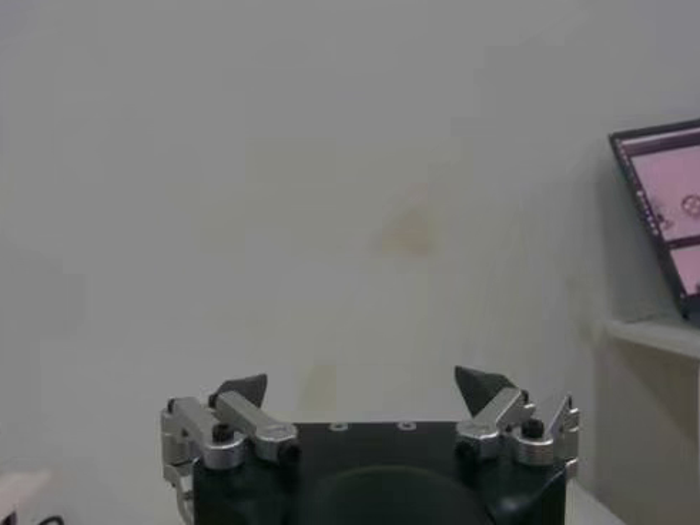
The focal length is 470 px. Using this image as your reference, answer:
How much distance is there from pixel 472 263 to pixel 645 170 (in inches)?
9.83

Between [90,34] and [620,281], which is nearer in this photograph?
[90,34]

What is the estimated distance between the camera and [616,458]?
64.5cm

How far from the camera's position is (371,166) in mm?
622

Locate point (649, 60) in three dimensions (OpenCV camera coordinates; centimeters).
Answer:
(41.5, -27.9, 65.9)

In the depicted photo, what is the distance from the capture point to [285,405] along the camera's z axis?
609 mm

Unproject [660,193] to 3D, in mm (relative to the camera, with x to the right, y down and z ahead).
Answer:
(396, -88, 603)

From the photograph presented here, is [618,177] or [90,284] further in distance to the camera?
[618,177]

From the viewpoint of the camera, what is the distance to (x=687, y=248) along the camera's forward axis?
0.578 meters

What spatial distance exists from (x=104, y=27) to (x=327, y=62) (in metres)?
0.287

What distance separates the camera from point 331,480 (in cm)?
13.6

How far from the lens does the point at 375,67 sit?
623 mm

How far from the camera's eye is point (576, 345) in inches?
25.37

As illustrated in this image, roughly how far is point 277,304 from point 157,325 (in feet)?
0.511

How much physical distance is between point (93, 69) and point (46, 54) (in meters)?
0.061

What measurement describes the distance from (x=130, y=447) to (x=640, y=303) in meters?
0.712

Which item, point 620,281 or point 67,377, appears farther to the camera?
point 620,281

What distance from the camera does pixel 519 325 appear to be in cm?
63.8

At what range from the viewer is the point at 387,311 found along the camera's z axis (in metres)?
0.622

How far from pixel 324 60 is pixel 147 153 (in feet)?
0.847

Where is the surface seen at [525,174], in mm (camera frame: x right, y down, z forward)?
(237, -118, 641)
